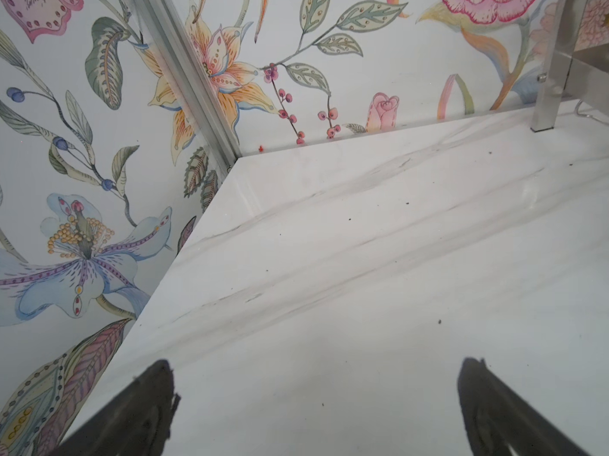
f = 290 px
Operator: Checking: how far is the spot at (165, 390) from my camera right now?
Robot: about 9.5 cm
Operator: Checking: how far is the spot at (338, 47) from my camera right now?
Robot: about 40.0 cm
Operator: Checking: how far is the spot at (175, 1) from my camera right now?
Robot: about 40.0 cm
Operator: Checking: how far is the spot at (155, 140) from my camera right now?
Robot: about 40.7 cm
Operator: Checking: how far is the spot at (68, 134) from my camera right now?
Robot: about 30.7 cm
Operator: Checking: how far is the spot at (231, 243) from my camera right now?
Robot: about 33.9 cm
